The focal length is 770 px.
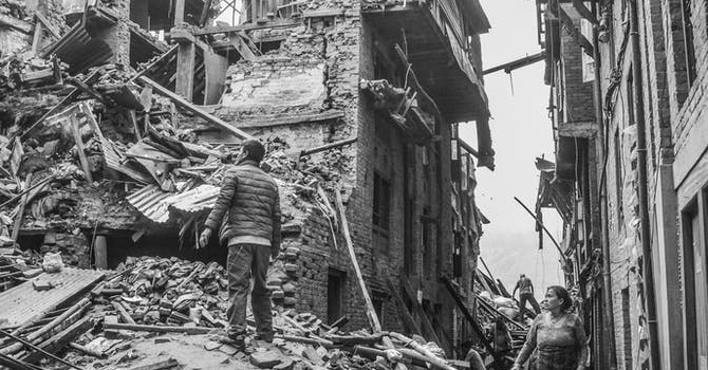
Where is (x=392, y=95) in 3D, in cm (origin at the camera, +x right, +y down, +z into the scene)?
(81, -196, 1709)

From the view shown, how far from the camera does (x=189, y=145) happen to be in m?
14.8

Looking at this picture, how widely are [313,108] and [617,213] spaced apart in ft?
22.2

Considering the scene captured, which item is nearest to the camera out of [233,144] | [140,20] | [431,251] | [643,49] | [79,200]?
[643,49]

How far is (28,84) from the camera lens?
56.7 feet

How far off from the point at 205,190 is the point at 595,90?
7382 millimetres

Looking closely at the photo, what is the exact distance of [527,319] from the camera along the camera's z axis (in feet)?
90.5

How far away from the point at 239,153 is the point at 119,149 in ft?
7.28

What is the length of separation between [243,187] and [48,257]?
4965mm

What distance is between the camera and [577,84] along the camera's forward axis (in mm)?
17438

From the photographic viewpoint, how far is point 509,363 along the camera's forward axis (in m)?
18.1

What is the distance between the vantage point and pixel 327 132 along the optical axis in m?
16.3

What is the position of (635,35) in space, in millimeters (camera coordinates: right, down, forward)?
(2883, -1557, 8398)

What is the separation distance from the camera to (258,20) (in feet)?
59.0

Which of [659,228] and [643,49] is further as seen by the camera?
[643,49]

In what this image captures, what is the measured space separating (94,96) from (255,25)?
4389 mm

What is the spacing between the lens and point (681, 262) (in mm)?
6341

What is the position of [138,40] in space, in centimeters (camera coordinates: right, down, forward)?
(-689, -463, 2392)

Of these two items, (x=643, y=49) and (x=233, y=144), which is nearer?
(x=643, y=49)

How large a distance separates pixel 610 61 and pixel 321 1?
691 cm

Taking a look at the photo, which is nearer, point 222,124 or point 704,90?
point 704,90

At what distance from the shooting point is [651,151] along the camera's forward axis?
7939 mm

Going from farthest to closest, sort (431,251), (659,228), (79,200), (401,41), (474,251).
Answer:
1. (474,251)
2. (431,251)
3. (401,41)
4. (79,200)
5. (659,228)
